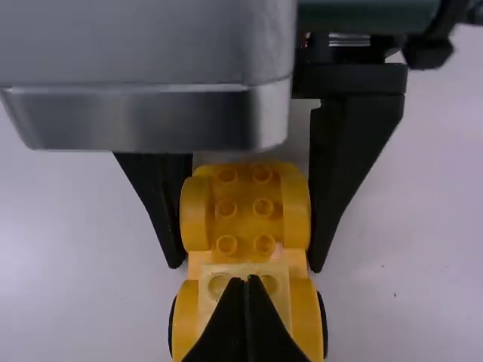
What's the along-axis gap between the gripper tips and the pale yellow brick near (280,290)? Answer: Approximately 0.7 centimetres
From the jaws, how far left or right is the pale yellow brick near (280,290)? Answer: Right: 1.3 centimetres
